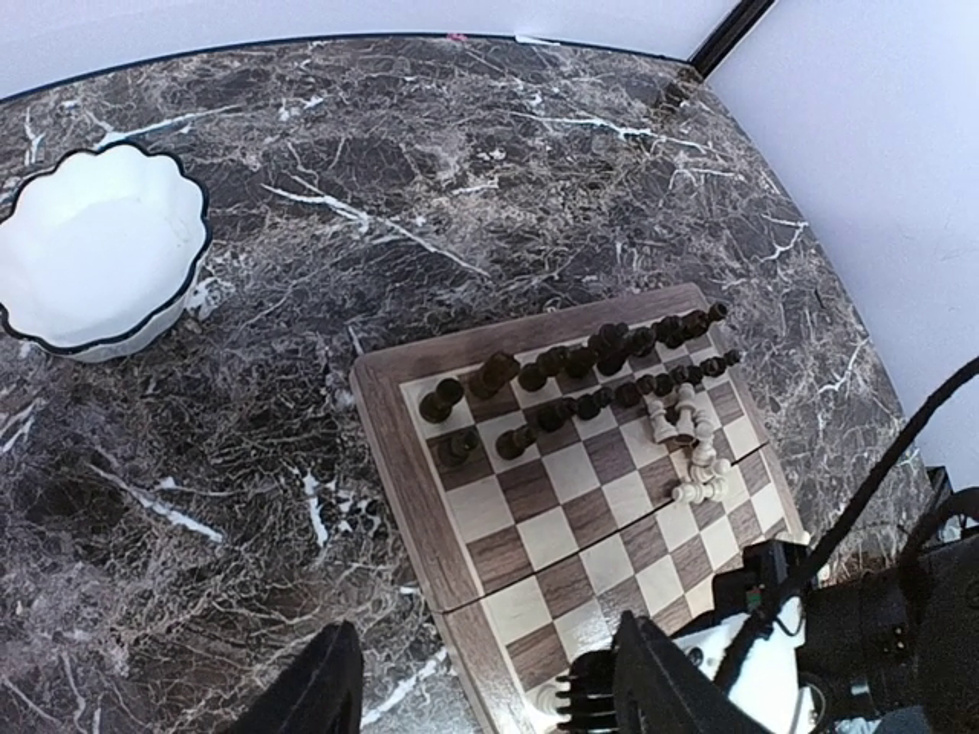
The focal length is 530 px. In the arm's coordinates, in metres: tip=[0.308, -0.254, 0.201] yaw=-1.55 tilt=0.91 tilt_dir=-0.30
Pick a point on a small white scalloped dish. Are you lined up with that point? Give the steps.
Small white scalloped dish: pixel (107, 233)
Spot straight below the gripper: (352, 612)
Gap right in the picture ≈ -0.180 m
Gap up in the picture ≈ 0.202 m
Picture right, in the arm's axes = (cos(yaw), sin(yaw)) = (cos(-1.55), sin(-1.55)) = (0.021, -1.000)
Picture up, in the arm's axes = (-sin(yaw), cos(yaw)) = (1.000, 0.021)
Move = gap right × picture right + gap up × picture up = -0.180 × (0.021, -1.000) + 0.202 × (1.000, 0.021) = (0.198, 0.184) m
Goal = tip + move = (0.308, -0.254) + (0.198, 0.184) = (0.506, -0.070) m
Distance to move = √(0.198² + 0.184²) = 0.270 m
Lined up (within 0.02 m)? 0.270 ≥ 0.02, so no
